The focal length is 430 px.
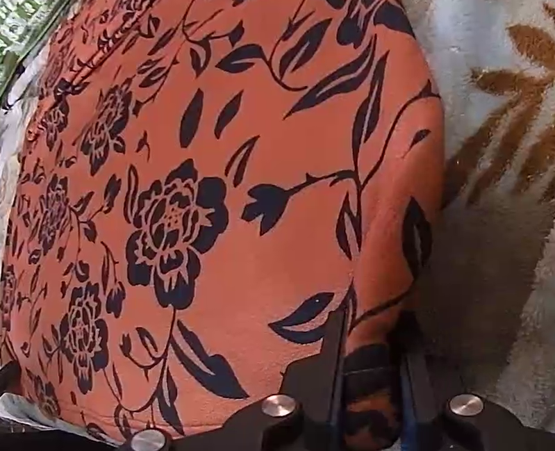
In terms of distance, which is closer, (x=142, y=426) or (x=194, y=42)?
(x=142, y=426)

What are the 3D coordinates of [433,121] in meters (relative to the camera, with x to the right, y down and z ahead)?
(0.042, -0.029, 0.110)

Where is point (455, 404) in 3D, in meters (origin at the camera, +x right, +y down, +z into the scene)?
(0.034, 0.036, 0.074)

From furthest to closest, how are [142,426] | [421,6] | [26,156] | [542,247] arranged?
[26,156] > [142,426] > [421,6] > [542,247]

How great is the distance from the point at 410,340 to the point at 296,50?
133 millimetres

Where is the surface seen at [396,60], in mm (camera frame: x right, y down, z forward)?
(36, -53, 125)

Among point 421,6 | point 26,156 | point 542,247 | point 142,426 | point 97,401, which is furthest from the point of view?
point 26,156

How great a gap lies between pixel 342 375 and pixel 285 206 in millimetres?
76

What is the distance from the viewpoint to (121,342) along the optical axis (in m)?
0.218

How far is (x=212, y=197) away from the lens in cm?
18.6

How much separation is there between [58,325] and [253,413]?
10.39 inches

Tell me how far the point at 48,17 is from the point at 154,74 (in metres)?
0.568

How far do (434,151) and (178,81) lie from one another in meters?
0.178

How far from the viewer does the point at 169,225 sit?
203 millimetres

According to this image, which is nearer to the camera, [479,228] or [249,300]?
[479,228]

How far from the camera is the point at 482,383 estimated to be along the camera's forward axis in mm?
104

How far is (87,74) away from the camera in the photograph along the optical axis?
0.366m

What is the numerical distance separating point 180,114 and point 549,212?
191mm

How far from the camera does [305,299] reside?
142 millimetres

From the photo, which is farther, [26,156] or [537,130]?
[26,156]

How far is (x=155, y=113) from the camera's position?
0.247 meters

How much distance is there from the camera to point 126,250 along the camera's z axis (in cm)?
22.8

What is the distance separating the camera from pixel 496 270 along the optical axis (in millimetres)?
107
